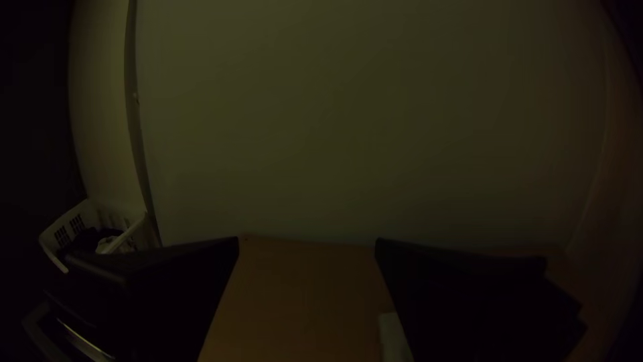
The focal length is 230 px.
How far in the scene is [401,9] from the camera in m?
0.368

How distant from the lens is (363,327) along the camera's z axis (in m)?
0.373

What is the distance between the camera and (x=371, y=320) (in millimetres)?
386

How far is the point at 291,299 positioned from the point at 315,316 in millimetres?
65

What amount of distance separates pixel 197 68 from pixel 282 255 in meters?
0.526

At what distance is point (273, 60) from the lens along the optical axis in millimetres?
458

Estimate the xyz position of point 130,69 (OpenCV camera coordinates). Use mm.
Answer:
(-538, -349, 485)

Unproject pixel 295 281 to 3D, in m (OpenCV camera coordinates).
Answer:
(-0.025, 0.222, 0.490)

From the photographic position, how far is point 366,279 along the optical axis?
0.493 m

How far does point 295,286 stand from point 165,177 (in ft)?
1.659

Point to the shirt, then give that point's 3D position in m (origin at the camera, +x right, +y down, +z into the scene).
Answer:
[394,334], at (0.162, 0.281, 0.341)

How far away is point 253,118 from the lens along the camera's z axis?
1.704 ft

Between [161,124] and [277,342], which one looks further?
[161,124]

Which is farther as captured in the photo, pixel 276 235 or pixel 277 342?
pixel 276 235

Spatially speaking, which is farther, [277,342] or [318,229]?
[318,229]

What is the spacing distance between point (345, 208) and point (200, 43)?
0.562m

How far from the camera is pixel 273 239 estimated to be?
0.634 metres

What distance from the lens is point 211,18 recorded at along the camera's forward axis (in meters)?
0.421
